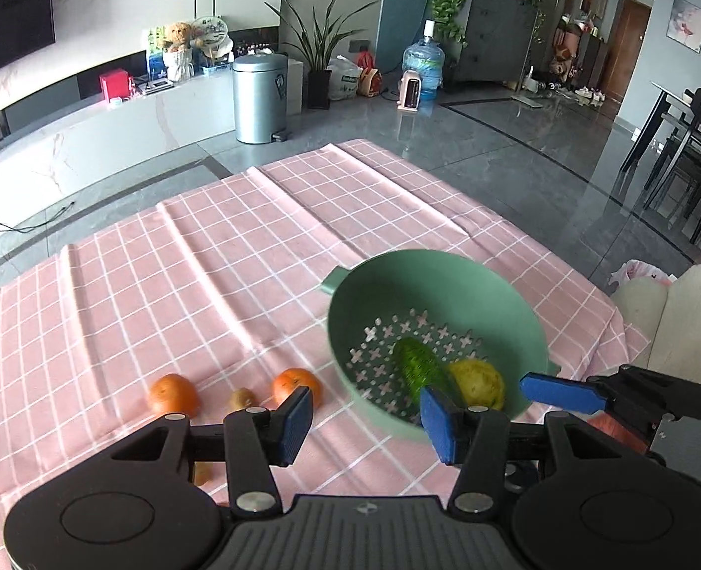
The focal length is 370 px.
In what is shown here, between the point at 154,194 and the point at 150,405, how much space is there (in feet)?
4.049

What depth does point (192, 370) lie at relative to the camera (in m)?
0.341

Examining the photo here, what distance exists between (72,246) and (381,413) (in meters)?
0.520

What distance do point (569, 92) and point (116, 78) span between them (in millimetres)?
4864

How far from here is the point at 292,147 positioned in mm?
1598

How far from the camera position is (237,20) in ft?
4.966

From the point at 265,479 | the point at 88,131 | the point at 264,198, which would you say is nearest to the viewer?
the point at 265,479

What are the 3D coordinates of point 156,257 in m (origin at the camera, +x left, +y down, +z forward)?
(0.260, -0.040, 0.450)

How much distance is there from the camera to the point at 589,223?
1.419m

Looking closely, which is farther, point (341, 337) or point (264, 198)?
point (264, 198)

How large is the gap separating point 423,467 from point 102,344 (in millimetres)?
361

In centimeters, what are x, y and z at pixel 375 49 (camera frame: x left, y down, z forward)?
(-15.7, -163.6, 219.7)

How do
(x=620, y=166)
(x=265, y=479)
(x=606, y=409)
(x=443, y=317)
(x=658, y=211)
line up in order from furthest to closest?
(x=620, y=166) > (x=658, y=211) > (x=443, y=317) > (x=606, y=409) > (x=265, y=479)

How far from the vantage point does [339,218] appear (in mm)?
530

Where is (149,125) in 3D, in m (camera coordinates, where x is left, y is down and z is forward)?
(0.903, -0.722, 1.379)

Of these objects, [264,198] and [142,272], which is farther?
[264,198]

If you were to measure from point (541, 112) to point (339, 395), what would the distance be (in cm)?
326.8

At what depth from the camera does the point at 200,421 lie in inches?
11.99

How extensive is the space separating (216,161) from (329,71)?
0.902 meters

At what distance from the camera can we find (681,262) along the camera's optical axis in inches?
53.32

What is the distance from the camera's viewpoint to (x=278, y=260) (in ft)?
1.514

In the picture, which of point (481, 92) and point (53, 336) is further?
point (481, 92)

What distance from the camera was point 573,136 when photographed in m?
2.343
